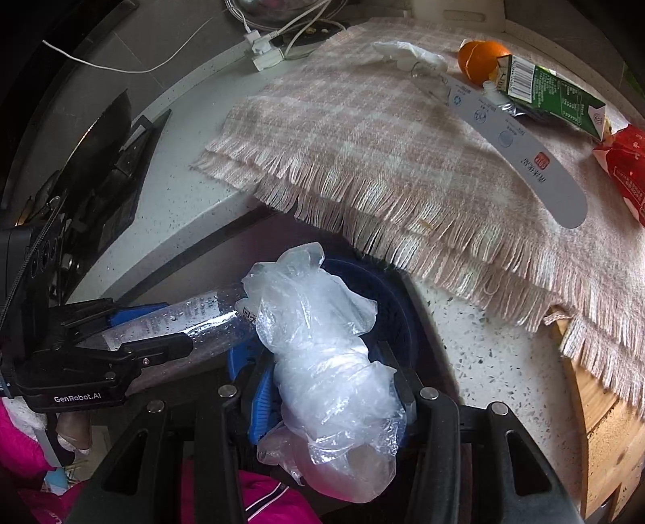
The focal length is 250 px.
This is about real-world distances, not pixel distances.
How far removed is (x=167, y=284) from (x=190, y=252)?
0.083 meters

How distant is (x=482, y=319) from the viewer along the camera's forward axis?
0.116 metres

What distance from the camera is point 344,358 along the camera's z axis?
0.308ft

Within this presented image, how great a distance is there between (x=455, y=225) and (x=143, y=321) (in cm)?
22.8

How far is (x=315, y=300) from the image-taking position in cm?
11.1

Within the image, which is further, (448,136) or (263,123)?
(263,123)

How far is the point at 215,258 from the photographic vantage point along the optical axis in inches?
12.16

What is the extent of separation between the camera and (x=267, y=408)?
0.081 metres

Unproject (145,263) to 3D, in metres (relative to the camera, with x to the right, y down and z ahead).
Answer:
(-0.213, -0.019, 0.238)

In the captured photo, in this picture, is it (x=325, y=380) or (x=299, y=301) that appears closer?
(x=325, y=380)

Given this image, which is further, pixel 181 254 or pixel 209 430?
pixel 181 254

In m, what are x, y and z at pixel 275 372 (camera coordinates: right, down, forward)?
(-0.020, 0.038, 0.095)

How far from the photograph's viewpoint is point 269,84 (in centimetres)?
25.8

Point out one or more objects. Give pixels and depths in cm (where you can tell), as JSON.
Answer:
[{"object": "plastic bag", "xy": [322, 346], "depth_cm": 9.9}, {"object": "carton", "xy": [552, 95]}, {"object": "cloth", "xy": [362, 132], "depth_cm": 17.4}]

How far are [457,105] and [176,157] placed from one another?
0.359 meters

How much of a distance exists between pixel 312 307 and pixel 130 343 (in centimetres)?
12.4

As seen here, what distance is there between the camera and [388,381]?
0.085m

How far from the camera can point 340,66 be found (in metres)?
0.230
